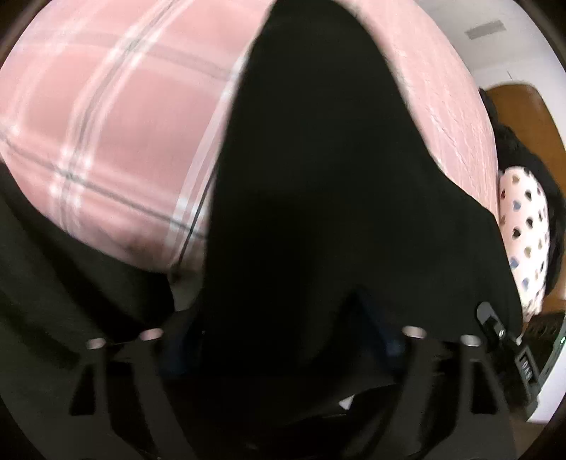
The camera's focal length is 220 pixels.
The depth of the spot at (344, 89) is 136 millimetres.
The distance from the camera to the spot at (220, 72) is 103 millimetres.
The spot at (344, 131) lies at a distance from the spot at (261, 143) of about 59 millimetres.
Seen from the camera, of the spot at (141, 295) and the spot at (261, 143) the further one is the spot at (261, 143).
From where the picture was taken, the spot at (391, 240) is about 146 millimetres away.
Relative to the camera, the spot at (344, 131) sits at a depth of 132 millimetres.
